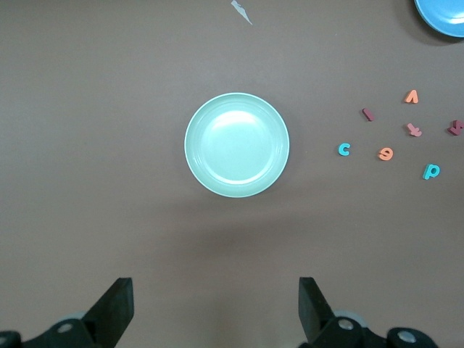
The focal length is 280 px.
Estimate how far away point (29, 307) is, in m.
0.61
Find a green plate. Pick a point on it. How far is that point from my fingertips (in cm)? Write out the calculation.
Where the fingertips would meet: pixel (216, 283), depth: about 16.4 cm
Green plate: pixel (237, 143), depth: about 54.9 cm
Forward = object depth - fingertip depth = 54.9 - 16.4 = 38.5 cm
Right of the fingertips: about 1.6 cm
Down from the fingertips: about -12.9 cm
Distance = sqrt(forward^2 + right^2 + down^2) = sqrt(38.5^2 + 1.6^2 + (-12.9)^2) = 40.6 cm
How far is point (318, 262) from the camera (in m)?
0.59
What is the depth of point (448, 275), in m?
0.60
